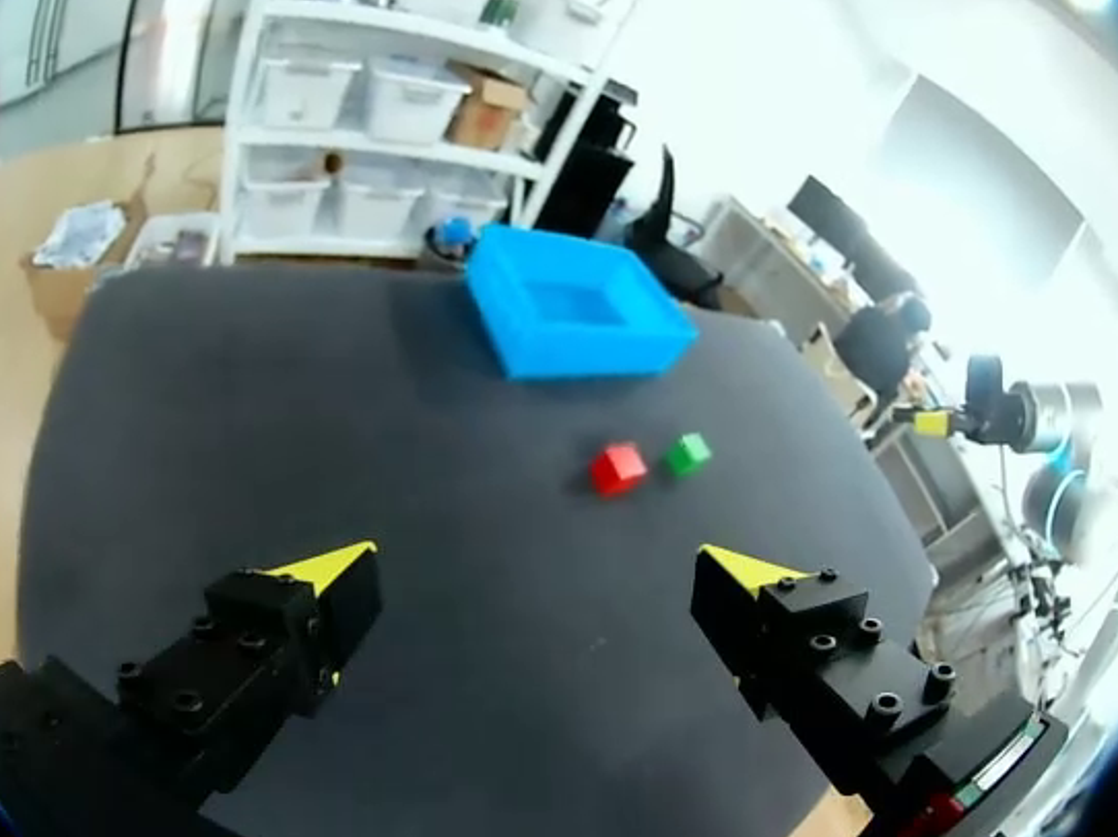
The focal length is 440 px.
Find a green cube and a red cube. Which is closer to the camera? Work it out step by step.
Green cube: pixel (685, 458), depth: about 40.6 cm
Red cube: pixel (621, 469), depth: about 35.1 cm
Comparison: 35.1 < 40.6
Closer to the camera: red cube
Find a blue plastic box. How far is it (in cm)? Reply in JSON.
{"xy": [574, 308], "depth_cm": 53.3}
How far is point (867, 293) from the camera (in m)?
2.32
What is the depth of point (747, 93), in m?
1.99
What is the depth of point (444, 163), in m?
1.56
